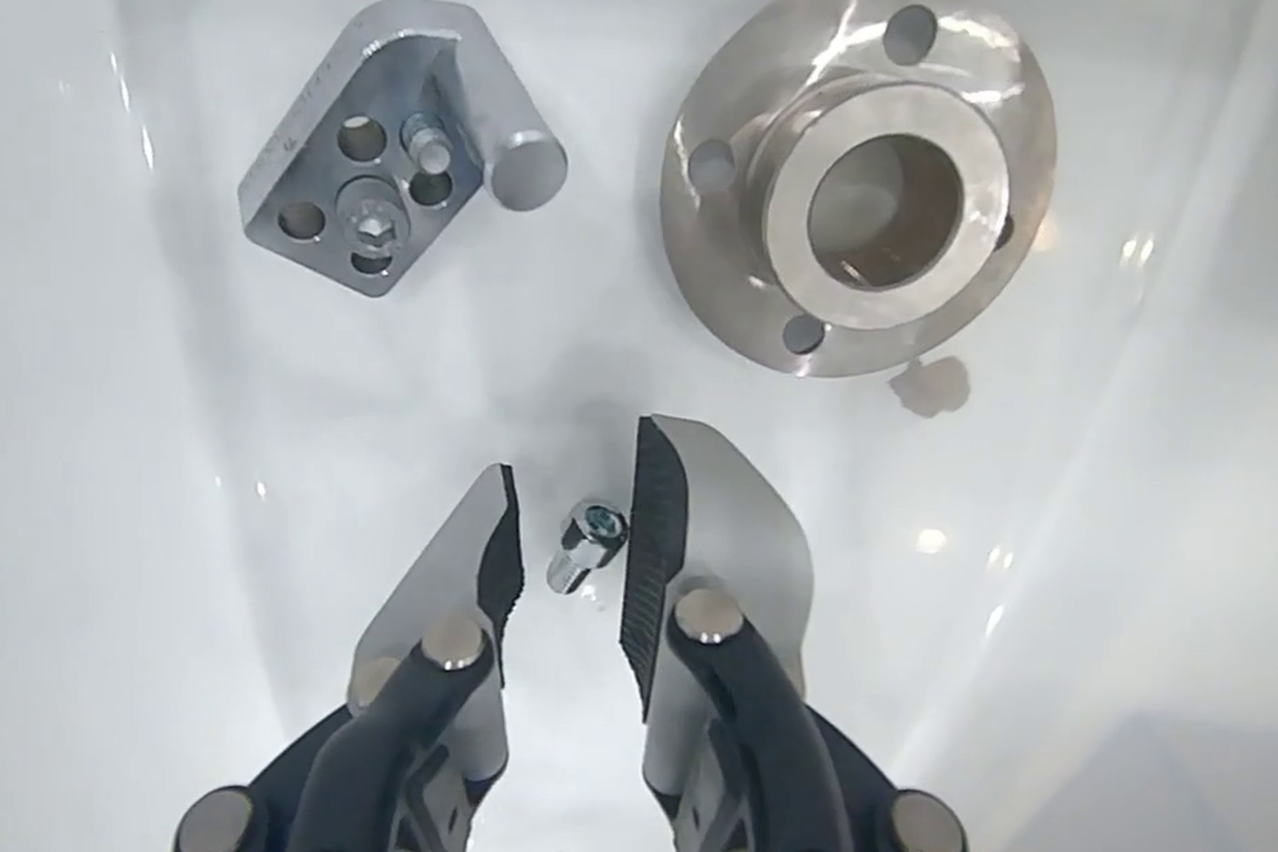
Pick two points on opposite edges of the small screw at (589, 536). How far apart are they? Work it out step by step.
True size ≈ 2.2 cm
Edges: (546, 579), (617, 509)
Apparent size = √((617 − 546)² + (579 − 509)²) = 100 px
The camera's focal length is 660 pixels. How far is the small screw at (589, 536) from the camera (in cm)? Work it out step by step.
Distance = focal length × true size / apparent size = 660 × 2.2 / 100 = 14.5 cm
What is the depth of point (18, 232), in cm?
11.8
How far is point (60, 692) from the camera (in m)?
0.184
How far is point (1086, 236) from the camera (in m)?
0.108
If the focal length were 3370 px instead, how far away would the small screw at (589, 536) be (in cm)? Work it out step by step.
Distance = focal length × true size / apparent size = 3370 × 2.2 / 100 = 74.1 cm
